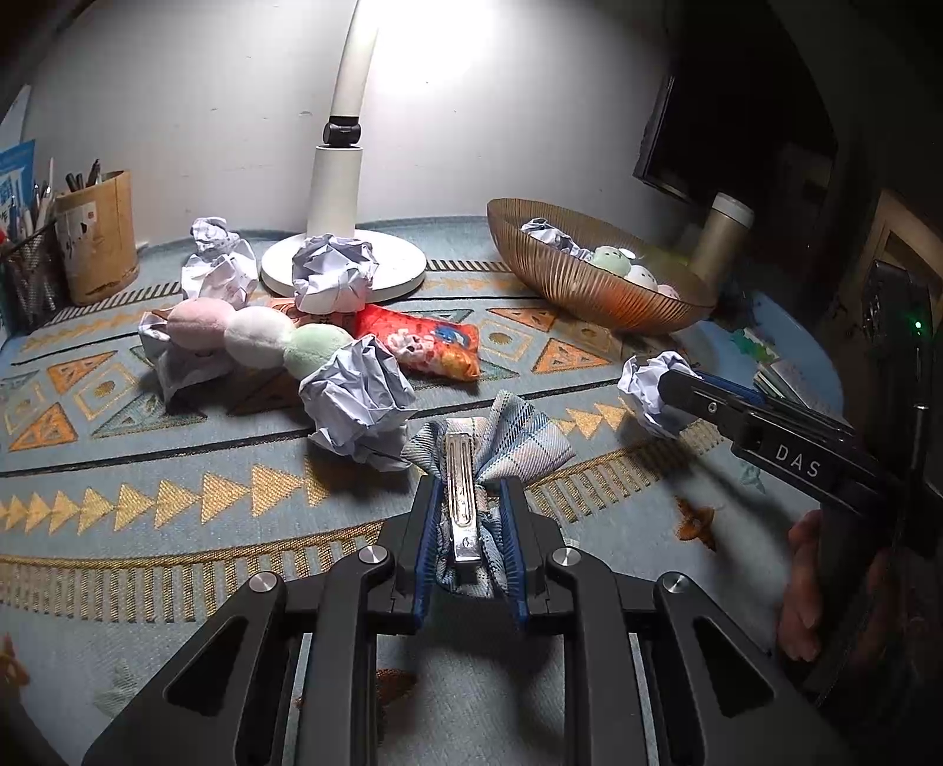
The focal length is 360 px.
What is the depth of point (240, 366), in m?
0.197
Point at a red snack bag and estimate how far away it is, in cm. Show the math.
Pixel: (437, 347)
Endpoints: (354, 329), (477, 355)
Size in pixels = √((477 − 354)² + (355 − 329)²) = 126 px
Physical size ≈ 8.1 cm
Depth = focal length × physical size ÷ size in pixels = 360 × 8.1 ÷ 126 = 23.1 cm
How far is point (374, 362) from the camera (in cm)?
14.3
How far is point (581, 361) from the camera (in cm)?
28.4
